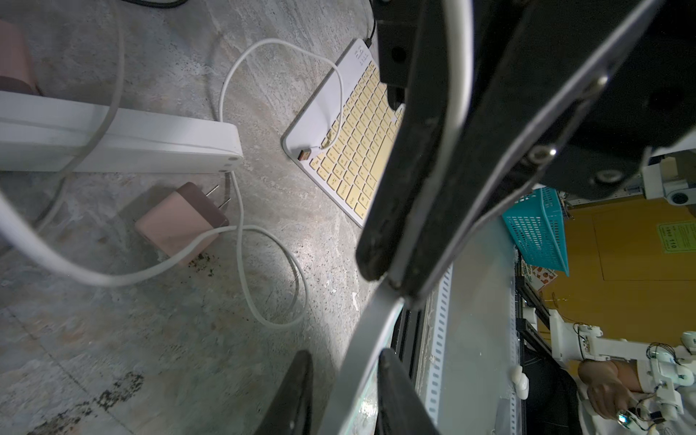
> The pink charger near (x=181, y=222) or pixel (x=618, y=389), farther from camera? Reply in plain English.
Seen from the camera, of the pink charger near (x=181, y=222) and pixel (x=618, y=389) the further one is pixel (x=618, y=389).
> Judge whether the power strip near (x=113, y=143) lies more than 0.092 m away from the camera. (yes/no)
Yes
